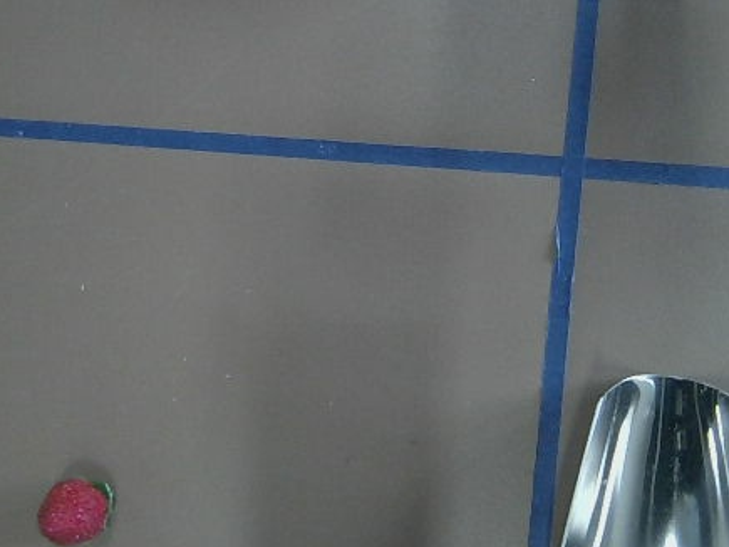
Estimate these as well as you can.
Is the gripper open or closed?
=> Can't tell from this photo
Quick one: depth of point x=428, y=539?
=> ~36.6cm
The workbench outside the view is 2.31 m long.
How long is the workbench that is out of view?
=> 2.31 m
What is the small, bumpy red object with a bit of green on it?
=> It looks like a strawberry, possibly a toy one.
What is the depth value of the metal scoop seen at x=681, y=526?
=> ~33.5cm
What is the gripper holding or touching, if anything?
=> Nothing that can be seen
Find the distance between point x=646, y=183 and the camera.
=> ~36.3cm
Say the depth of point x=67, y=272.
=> ~40.3cm
